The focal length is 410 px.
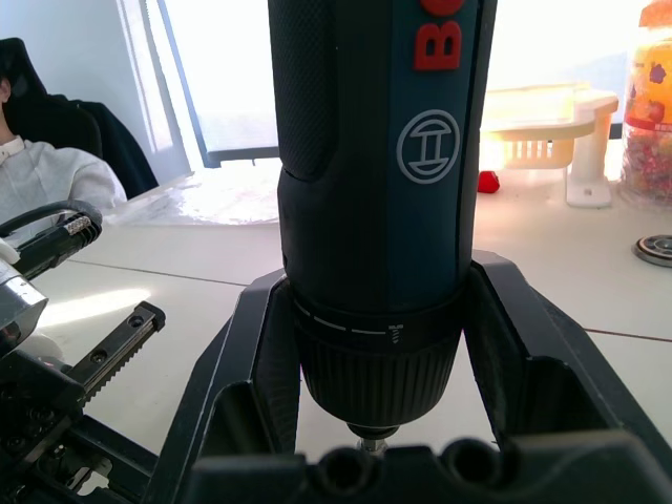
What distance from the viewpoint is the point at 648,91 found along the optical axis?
1.186ft

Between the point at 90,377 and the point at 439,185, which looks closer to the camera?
the point at 439,185

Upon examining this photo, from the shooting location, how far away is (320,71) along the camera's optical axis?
0.062 meters

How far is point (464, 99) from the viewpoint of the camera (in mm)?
66

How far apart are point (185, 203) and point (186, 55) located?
63.1 cm

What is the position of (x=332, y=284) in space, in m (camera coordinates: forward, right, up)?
(0.075, -0.001, -0.006)

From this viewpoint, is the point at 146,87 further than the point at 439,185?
Yes

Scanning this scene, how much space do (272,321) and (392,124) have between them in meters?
0.041

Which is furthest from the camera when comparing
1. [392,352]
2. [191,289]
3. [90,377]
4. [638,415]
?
[191,289]

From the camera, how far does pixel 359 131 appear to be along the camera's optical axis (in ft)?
0.207

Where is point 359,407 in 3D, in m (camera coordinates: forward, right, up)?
(0.091, 0.005, -0.035)

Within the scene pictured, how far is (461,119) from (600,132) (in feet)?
1.444

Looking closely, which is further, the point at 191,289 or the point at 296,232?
the point at 191,289

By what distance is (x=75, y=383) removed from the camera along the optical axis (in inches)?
5.29

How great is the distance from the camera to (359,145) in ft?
0.210

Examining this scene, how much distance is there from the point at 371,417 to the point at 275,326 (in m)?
0.034

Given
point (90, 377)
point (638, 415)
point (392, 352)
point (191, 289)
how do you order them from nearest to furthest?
point (638, 415) < point (392, 352) < point (90, 377) < point (191, 289)

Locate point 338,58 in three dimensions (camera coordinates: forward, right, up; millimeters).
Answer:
(60, 0, 29)

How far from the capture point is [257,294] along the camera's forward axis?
0.272 feet

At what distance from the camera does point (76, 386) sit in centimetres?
13.4

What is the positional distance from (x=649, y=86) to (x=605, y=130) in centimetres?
5.9

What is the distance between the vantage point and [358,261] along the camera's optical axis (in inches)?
2.82

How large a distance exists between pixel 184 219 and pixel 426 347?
50.7cm
